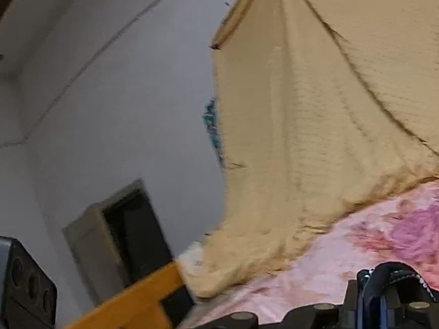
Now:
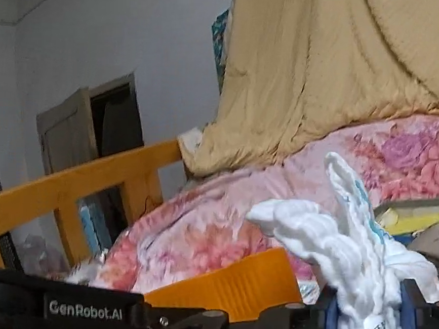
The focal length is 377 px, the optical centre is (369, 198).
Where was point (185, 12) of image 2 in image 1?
[175, 108]
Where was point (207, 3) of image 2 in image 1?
[194, 95]
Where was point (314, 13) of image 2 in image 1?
[295, 87]
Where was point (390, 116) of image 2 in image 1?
[395, 191]
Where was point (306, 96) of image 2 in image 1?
[303, 185]
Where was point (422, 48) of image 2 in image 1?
[417, 98]
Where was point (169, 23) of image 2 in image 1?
[162, 122]
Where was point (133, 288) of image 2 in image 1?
out of view
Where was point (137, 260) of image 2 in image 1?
out of view
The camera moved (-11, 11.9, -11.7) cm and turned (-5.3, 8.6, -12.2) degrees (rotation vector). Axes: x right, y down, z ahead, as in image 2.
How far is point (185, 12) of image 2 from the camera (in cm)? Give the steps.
Same point in image 1: (175, 108)
Lens distortion: too large to triangulate
Estimated depth ≈ 137.3 cm
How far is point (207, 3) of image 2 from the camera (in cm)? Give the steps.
Same point in image 1: (194, 95)
Lens distortion: too large to triangulate
Estimated depth ≈ 135.4 cm
